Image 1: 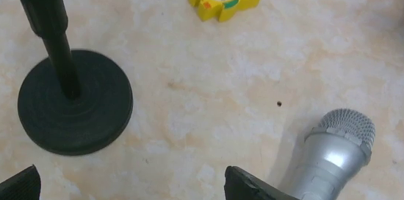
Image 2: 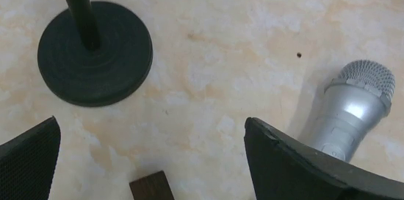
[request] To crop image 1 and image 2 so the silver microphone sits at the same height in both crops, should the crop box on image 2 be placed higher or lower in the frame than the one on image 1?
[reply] higher
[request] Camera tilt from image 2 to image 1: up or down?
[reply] up
